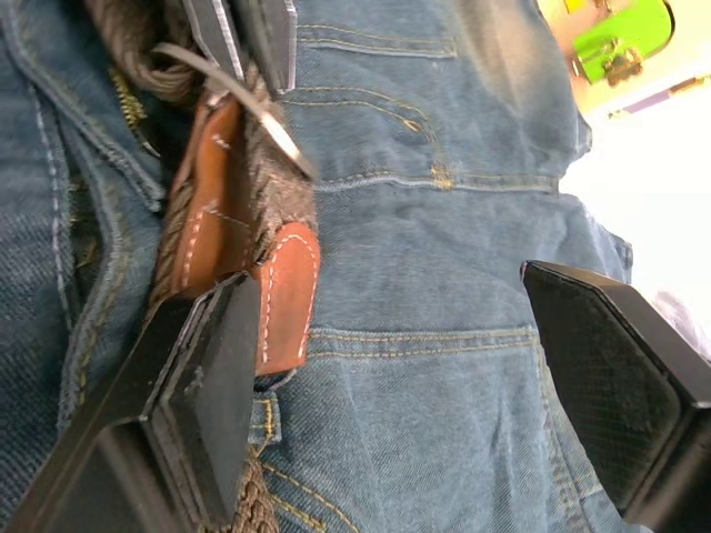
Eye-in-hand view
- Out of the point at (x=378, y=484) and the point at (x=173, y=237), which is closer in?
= point at (x=173, y=237)
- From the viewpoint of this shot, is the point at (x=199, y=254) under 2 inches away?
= nope
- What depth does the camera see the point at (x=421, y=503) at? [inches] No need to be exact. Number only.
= 6
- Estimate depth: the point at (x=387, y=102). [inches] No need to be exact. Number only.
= 8
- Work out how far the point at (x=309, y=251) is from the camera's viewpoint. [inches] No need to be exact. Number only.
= 5
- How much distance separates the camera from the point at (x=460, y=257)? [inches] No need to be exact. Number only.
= 9
